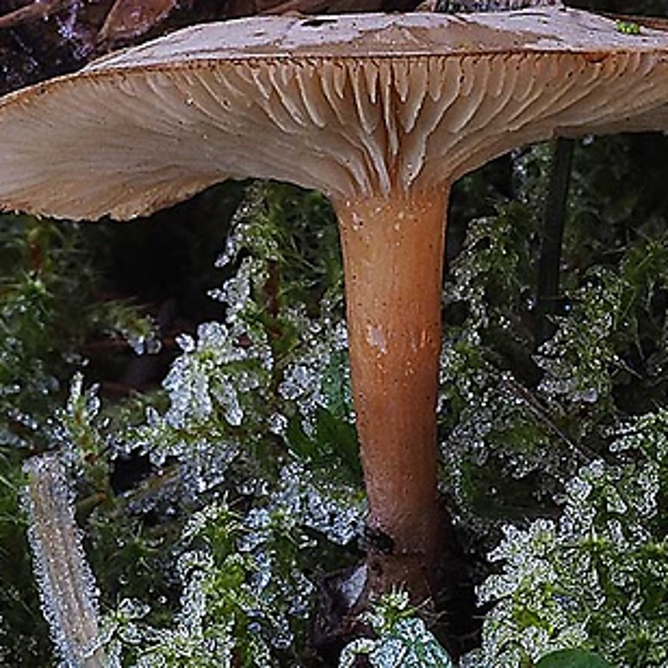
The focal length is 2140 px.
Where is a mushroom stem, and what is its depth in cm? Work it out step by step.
Pixel: (397, 374)
Edges: (389, 196), (415, 595)
Apparent span = sqrt((415 - 389)^2 + (595 - 196)^2) = 400 px
Actual span ≈ 2.3 cm
Distance = focal length * actual span / apparent span = 2140 * 2.3 / 400 = 12.3 cm
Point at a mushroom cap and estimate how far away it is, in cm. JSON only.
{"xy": [345, 105], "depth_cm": 11.2}
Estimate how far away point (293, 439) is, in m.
0.127
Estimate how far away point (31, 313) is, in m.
0.140
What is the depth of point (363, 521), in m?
0.124
